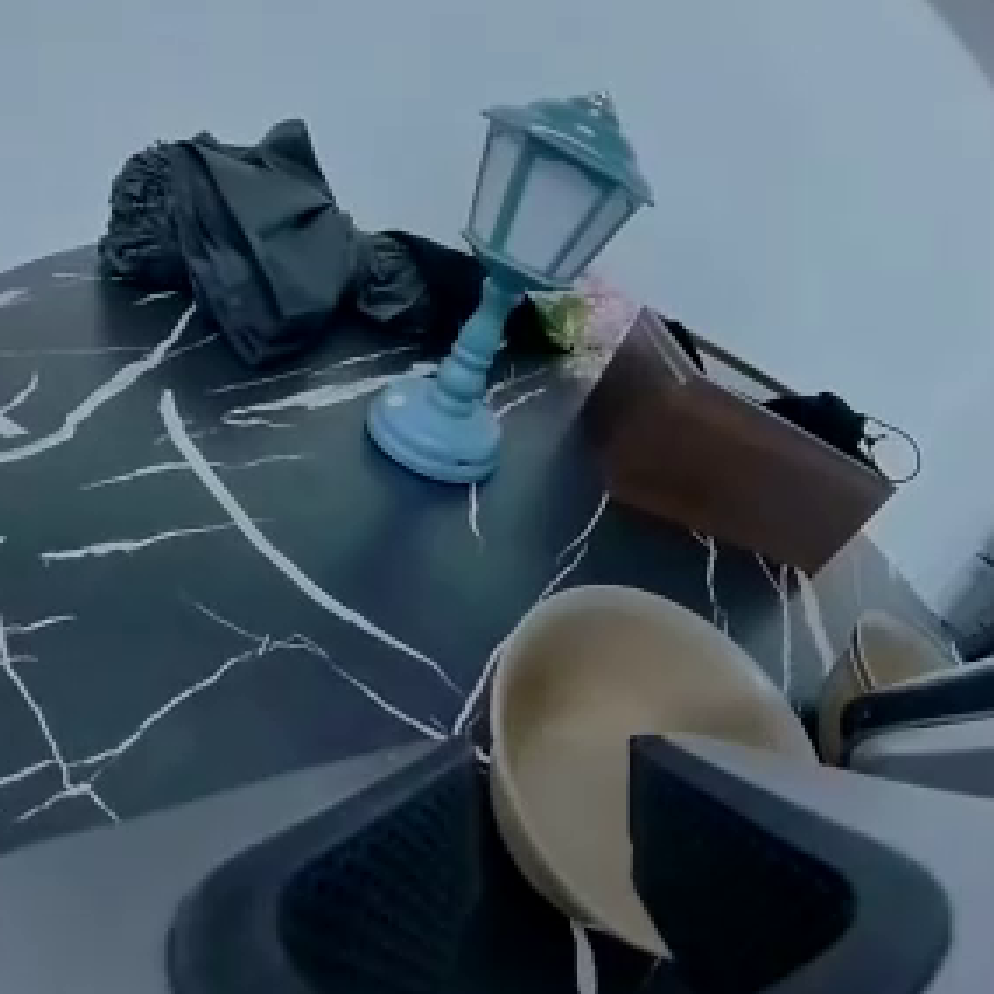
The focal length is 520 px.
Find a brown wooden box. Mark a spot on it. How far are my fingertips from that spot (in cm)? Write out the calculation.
Where the fingertips would meet: pixel (588, 728), depth ≈ 11.0 cm
Brown wooden box: pixel (694, 453), depth ≈ 31.1 cm
Forward = object depth − fingertip depth = 31.1 − 11.0 = 20.1 cm
Right of the fingertips ≈ 7.8 cm
Down from the fingertips ≈ -7.3 cm
Distance = √(forward² + right² + down²) = √(20.1² + 7.8² + (-7.3)²) = 22.8 cm
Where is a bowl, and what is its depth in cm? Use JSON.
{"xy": [607, 663], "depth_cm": 17.6}
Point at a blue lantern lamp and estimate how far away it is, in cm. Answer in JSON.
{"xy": [561, 187], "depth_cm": 18.9}
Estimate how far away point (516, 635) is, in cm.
14.3
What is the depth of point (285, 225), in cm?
25.6
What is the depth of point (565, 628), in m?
0.16
